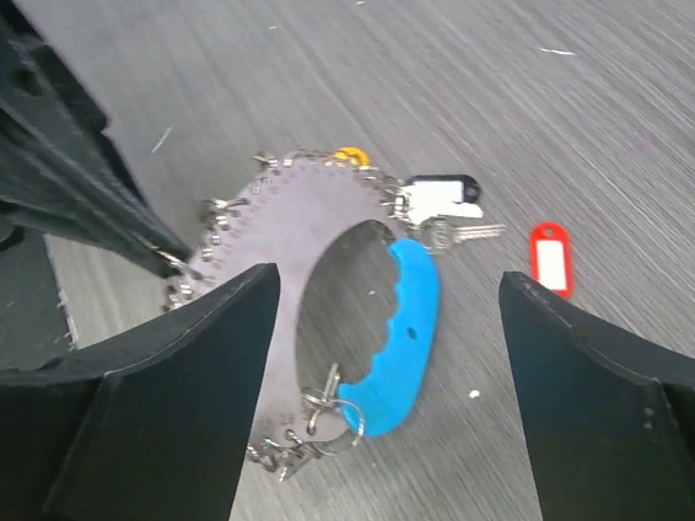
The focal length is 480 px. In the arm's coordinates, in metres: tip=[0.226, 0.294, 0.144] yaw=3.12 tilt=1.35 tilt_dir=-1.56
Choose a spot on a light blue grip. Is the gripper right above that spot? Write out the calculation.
Light blue grip: at (386, 397)
Going straight down, the gripper lands at: (413, 351)
Offset right in the image ≈ -0.013 m
Offset up in the image ≈ -0.022 m
Image right, in the arm's axes = (cos(yaw), sin(yaw)) = (cos(3.12), sin(3.12)) = (-1.000, 0.022)
Image up, in the arm's axes = (-sin(yaw), cos(yaw)) = (-0.022, -1.000)
Move = offset right × image right + offset up × image up = -0.013 × (-1.000, 0.022) + (-0.022) × (-0.022, -1.000) = (0.013, 0.022) m
Target = tip + move = (0.226, 0.294) + (0.013, 0.022) = (0.239, 0.316) m
Distance to move = √(0.013² + 0.022²) = 0.026 m
Lined up (within 0.02 m)? 0.026 ≥ 0.02, so no
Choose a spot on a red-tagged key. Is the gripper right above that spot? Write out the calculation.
Red-tagged key: at (549, 241)
Going straight down, the gripper lands at: (413, 351)
Offset right in the image ≈ 0.078 m
Offset up in the image ≈ 0.068 m
Image right, in the arm's axes = (cos(yaw), sin(yaw)) = (cos(3.12), sin(3.12)) = (-1.000, 0.022)
Image up, in the arm's axes = (-sin(yaw), cos(yaw)) = (-0.022, -1.000)
Move = offset right × image right + offset up × image up = 0.078 × (-1.000, 0.022) + 0.068 × (-0.022, -1.000) = (-0.079, -0.066) m
Target = tip + move = (0.226, 0.294) + (-0.079, -0.066) = (0.147, 0.228) m
Distance to move = √((-0.079)² + (-0.066)²) = 0.103 m
Lined up (within 0.02 m)? 0.103 ≥ 0.02, so no
